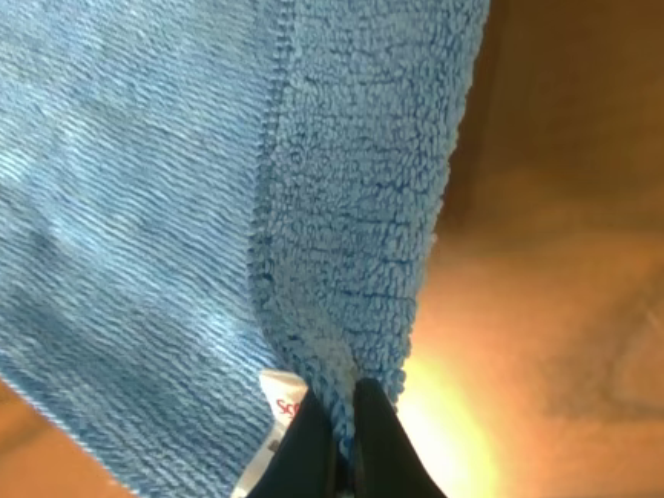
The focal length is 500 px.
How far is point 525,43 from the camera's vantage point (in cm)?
10.9

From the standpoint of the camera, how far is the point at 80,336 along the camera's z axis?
0.498ft

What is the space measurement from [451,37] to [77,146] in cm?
11.3

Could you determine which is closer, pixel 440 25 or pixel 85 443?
pixel 440 25

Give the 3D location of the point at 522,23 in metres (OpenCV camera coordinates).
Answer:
(0.042, -0.050, 0.109)

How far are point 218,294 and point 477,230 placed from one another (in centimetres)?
7.1

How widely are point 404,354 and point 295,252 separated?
0.038m

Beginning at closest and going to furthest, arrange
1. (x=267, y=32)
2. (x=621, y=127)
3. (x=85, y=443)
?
(x=621, y=127), (x=267, y=32), (x=85, y=443)

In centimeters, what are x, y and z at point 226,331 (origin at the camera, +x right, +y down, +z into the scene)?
(-2.9, 2.3, 13.8)

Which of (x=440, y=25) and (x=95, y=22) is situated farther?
(x=95, y=22)

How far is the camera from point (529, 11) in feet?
0.353

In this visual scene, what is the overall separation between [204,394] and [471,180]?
0.092 metres

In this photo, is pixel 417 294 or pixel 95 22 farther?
pixel 95 22

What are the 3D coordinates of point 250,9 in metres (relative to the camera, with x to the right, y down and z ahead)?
(-0.021, -0.063, 0.129)

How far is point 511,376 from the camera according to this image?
0.413 ft

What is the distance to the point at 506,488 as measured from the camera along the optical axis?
0.434 feet

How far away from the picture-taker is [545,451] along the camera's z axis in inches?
5.03

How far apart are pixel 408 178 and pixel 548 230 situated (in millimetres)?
35

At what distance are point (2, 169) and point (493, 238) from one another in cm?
15.2

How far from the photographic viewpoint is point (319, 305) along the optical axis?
127 millimetres

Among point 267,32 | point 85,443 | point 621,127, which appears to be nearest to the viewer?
point 621,127

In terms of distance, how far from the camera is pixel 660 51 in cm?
10.3

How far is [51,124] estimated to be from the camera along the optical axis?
0.153m
